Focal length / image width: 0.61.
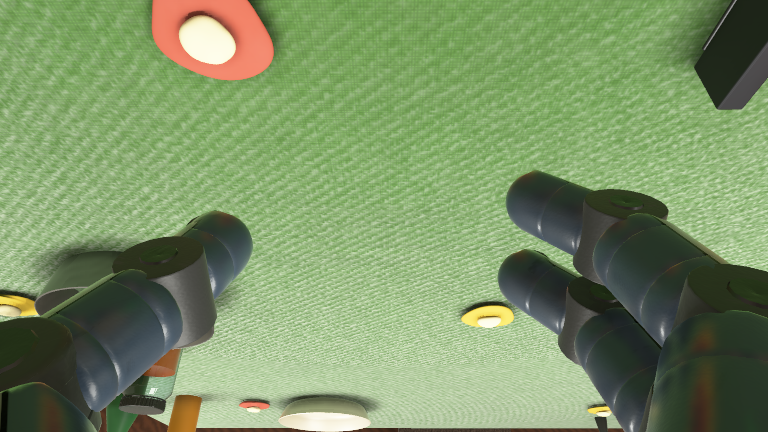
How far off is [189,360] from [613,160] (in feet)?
3.07

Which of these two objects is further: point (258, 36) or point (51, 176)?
point (51, 176)

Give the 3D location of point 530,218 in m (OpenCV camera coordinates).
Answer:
(0.035, 0.001, 0.113)

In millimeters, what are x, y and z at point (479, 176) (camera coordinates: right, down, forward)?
(102, -42, 511)

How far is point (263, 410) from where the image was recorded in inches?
56.87

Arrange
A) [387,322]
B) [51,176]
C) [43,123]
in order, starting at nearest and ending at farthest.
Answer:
1. [43,123]
2. [51,176]
3. [387,322]

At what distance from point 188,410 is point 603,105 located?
1267 mm

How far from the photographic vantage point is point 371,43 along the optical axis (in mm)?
375

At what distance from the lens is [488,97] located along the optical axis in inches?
16.53

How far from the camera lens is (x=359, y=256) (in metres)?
0.66

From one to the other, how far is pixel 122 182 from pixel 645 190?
22.67 inches

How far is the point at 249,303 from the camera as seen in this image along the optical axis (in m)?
0.79

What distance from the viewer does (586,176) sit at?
51.1 centimetres

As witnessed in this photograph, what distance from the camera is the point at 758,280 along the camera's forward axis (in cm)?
7.3

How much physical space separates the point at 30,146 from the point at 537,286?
53.4cm

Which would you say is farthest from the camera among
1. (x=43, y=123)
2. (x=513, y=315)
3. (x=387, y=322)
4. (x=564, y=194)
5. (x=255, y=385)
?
(x=255, y=385)

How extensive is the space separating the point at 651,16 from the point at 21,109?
1.756ft

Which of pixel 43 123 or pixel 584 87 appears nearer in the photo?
pixel 584 87

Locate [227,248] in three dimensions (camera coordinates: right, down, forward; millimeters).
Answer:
(-38, 8, 116)

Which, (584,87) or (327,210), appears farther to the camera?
(327,210)

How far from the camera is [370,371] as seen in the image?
1.11 metres

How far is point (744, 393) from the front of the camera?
0.05 m

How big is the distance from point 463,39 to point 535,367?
0.90 metres
